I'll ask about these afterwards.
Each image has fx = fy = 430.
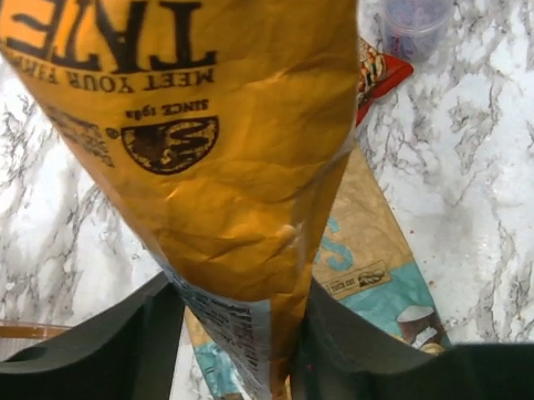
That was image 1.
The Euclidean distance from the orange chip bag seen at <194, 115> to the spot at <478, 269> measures 0.375 metres.
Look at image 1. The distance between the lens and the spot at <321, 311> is 0.098 metres.
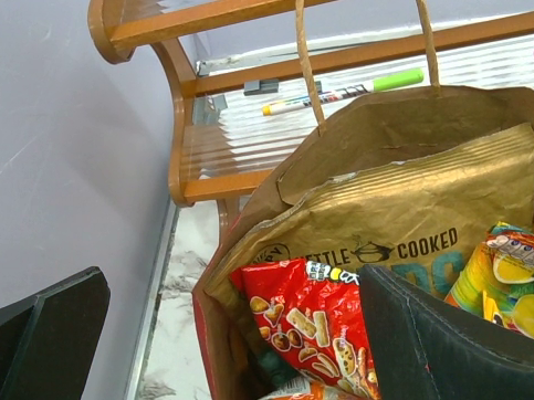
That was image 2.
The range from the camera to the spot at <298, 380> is 0.289 metres.
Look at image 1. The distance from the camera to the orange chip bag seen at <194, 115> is 0.059 metres.
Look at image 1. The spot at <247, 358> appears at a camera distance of 0.119 metres.
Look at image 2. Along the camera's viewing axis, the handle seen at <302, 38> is 0.234 metres out.
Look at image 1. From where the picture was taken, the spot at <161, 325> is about 0.103 metres away.
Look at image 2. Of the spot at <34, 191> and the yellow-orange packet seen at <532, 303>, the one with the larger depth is the spot at <34, 191>.
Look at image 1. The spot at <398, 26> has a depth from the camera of 0.401 metres.
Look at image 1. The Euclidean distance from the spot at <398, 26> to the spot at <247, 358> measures 0.368 metres.
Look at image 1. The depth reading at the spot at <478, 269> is 0.374 metres.
